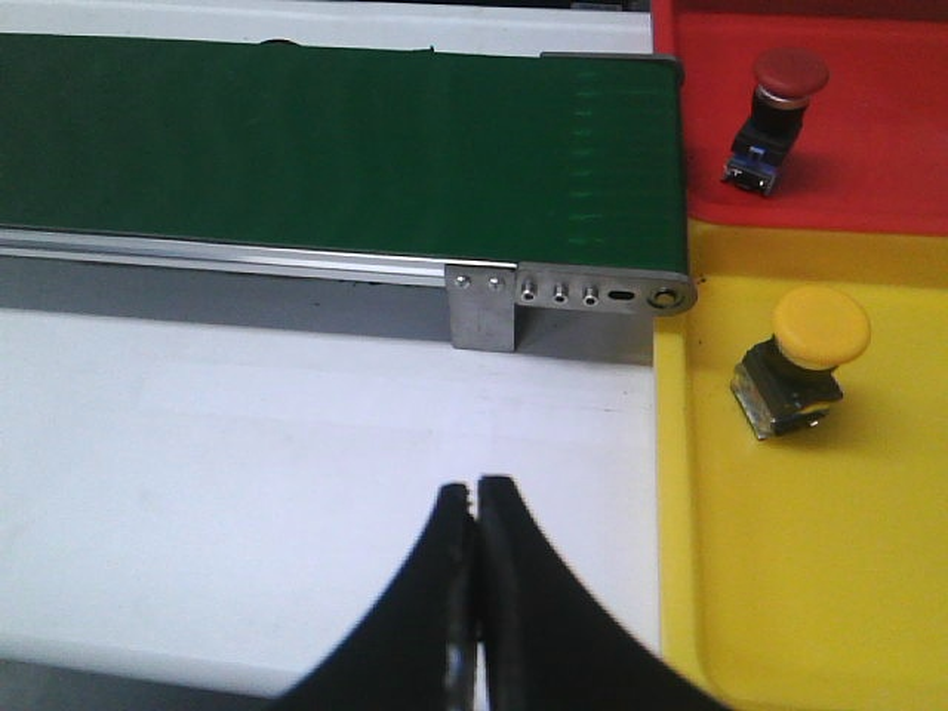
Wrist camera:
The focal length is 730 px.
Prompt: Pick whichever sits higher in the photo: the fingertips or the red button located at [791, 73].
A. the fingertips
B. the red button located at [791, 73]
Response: B

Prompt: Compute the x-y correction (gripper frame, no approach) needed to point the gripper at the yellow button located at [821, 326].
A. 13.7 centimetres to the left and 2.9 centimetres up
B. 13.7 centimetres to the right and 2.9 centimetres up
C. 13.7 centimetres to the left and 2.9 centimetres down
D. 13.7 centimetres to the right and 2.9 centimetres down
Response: D

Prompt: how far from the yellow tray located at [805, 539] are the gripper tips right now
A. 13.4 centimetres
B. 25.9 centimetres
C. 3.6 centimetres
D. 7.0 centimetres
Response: B

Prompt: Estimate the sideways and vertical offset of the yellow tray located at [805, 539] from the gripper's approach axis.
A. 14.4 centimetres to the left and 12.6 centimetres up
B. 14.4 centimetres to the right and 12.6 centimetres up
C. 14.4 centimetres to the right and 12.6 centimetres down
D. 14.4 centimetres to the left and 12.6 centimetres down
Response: C

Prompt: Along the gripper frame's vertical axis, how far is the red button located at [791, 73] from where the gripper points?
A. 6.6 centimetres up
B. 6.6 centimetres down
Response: A

